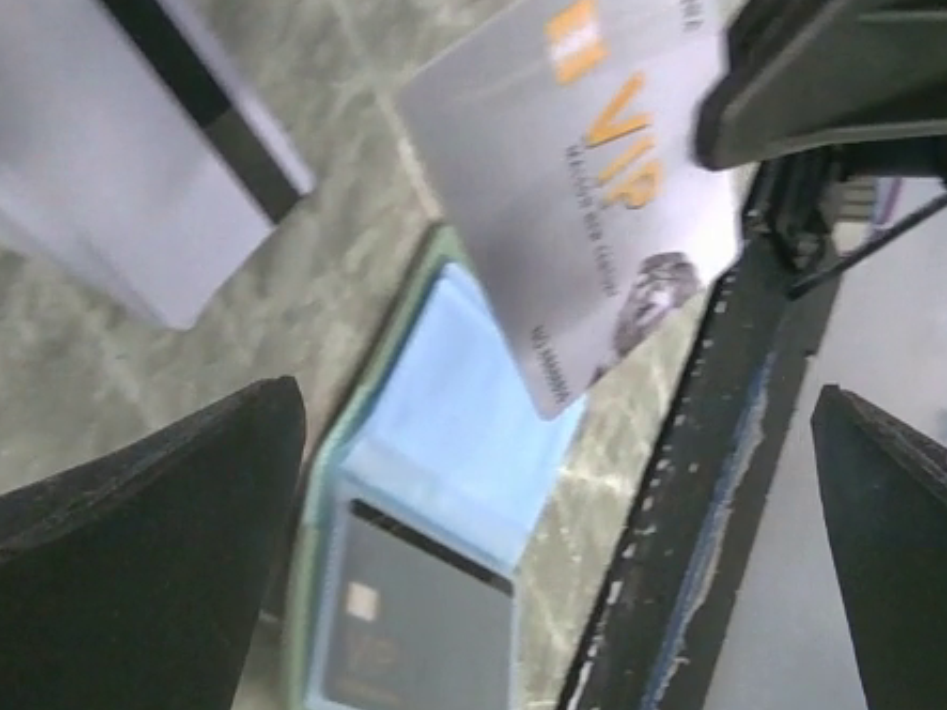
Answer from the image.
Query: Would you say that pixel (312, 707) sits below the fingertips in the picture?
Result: yes
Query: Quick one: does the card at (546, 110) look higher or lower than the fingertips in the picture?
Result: higher
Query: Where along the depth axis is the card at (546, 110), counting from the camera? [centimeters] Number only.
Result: 13.1
